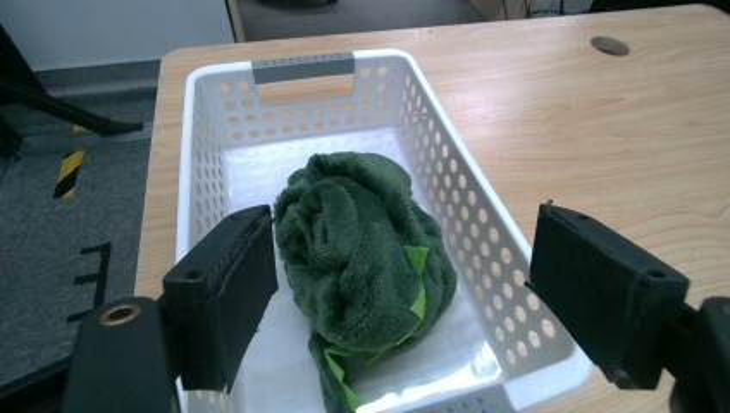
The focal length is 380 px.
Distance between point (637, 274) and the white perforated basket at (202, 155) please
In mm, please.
244 millimetres

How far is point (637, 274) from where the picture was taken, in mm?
67 millimetres

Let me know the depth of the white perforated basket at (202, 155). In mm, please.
247 millimetres

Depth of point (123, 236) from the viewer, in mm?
948 millimetres

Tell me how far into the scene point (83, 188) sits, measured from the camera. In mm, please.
1034 millimetres

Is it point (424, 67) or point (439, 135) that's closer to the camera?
point (439, 135)

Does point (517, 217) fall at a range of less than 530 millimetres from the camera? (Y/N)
Y

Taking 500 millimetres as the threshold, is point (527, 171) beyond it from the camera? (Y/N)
N

